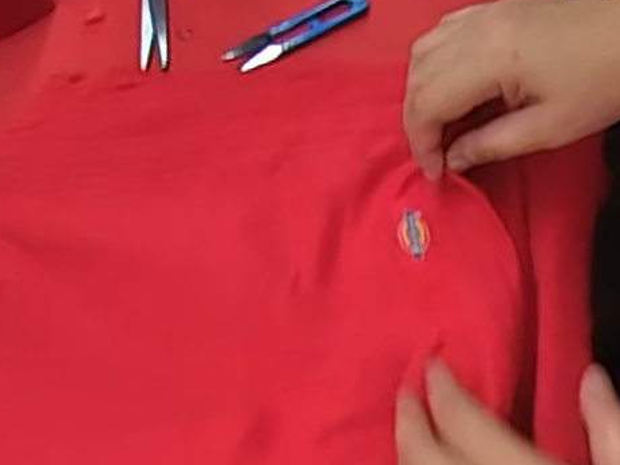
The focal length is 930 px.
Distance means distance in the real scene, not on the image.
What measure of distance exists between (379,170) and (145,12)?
0.674 feet

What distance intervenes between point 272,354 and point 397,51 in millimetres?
215

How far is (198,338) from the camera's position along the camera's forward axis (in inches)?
19.99

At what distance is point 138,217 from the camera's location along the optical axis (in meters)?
0.541

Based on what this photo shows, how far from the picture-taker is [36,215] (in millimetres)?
540

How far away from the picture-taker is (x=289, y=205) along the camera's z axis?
54.1cm

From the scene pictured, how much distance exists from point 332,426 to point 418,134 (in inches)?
6.20

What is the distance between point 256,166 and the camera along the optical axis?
21.91 inches

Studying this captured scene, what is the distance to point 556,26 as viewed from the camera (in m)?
0.457

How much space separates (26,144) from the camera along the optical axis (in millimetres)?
562

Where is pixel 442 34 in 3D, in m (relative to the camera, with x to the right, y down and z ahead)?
(0.073, -0.109, 0.500)

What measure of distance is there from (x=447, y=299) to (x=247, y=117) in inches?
6.66

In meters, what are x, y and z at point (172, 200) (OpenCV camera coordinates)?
(-0.080, -0.020, 0.548)

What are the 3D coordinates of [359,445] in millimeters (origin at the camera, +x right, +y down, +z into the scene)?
(26, 106, 486)

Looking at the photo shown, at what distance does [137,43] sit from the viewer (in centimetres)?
61.0

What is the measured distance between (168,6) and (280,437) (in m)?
0.303

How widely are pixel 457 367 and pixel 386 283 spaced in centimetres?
6.0

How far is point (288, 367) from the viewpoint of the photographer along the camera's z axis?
501 mm
